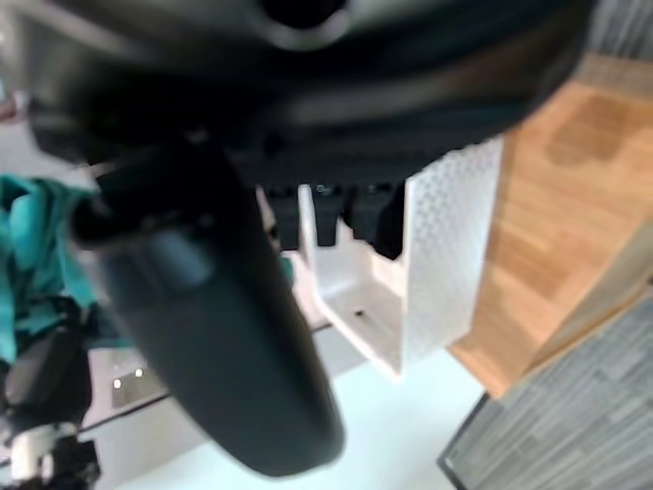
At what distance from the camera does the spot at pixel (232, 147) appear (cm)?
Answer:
Roughly 6.5 cm from the viewpoint.
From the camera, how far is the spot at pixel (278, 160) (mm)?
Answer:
78 mm.
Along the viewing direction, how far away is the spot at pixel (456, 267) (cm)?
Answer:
Roughly 35.9 cm from the viewpoint.
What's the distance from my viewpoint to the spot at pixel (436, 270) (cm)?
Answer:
It's roughly 34.1 cm from the lens.
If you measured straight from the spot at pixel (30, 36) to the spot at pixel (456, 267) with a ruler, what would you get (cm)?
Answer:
My estimate is 37.3 cm.
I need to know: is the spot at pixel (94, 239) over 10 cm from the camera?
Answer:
nope
